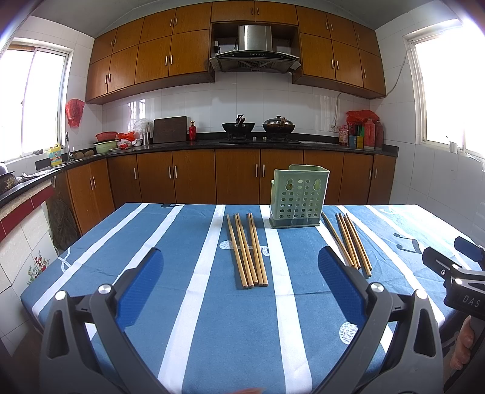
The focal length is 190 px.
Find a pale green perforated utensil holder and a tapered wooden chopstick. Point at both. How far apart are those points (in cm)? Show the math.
Pale green perforated utensil holder: pixel (299, 188), depth: about 40.2 cm
Tapered wooden chopstick: pixel (233, 238), depth: about 38.3 cm
Offset in the image plane: about 18.0 cm
Depth offset = 40.2 - 38.3 = 1.9 cm
Total distance = sqrt(offset in the image plane^2 + depth offset^2) = sqrt(18.0^2 + 1.9^2) = 18.1 cm
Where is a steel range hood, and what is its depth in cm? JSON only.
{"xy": [255, 55], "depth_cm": 132.3}
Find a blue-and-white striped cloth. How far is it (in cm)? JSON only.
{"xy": [204, 334], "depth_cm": 17.6}
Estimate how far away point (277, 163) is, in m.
1.529
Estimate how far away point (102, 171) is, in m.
1.433
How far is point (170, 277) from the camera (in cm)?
26.9
